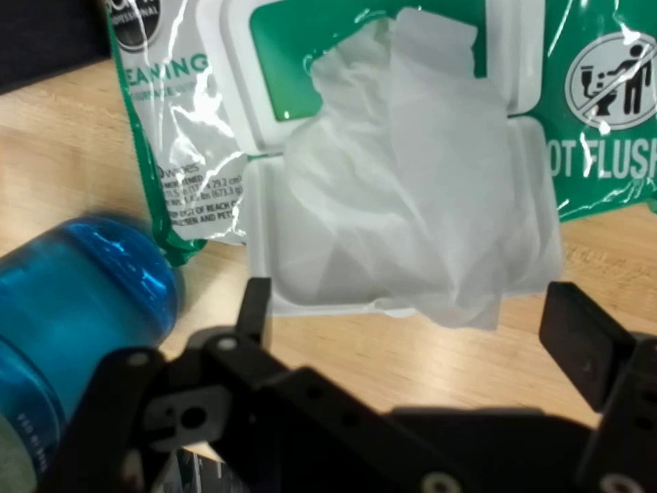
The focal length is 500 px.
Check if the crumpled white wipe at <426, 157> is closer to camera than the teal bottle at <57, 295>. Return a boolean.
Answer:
true
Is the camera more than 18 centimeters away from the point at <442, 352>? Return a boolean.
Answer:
true
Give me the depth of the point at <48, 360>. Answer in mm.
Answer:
200 millimeters
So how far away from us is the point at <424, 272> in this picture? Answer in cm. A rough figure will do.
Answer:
17 centimeters
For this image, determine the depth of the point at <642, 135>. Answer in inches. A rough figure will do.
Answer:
6 inches
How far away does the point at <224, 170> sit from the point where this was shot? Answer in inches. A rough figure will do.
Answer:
8 inches
